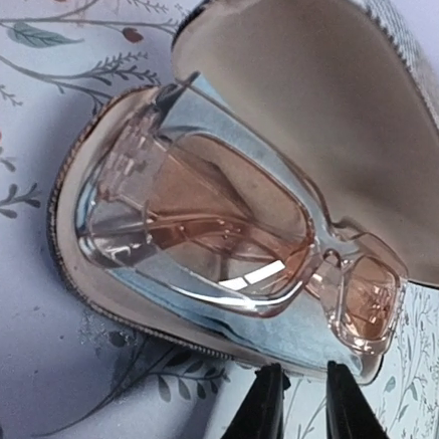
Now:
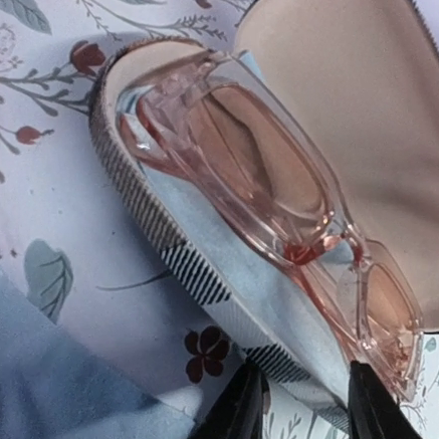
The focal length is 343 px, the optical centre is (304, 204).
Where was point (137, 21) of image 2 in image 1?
[44, 73]
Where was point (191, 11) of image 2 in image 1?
[116, 48]
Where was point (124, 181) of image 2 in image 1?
moved
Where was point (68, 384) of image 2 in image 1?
out of view
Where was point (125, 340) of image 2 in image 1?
out of view
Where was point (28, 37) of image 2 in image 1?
out of view
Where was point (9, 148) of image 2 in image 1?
out of view
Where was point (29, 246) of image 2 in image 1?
out of view
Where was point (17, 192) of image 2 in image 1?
out of view
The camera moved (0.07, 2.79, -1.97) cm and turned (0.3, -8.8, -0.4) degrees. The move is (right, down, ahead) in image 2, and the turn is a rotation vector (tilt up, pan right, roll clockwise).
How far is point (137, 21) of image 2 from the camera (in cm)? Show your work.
Same point in image 1: (44, 73)
Lens distortion: too large to triangulate
Depth by eye ≈ 9.5 cm
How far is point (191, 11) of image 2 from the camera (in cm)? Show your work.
Same point in image 1: (116, 48)
Lens distortion: too large to triangulate
Depth by eye ≈ 11.6 cm
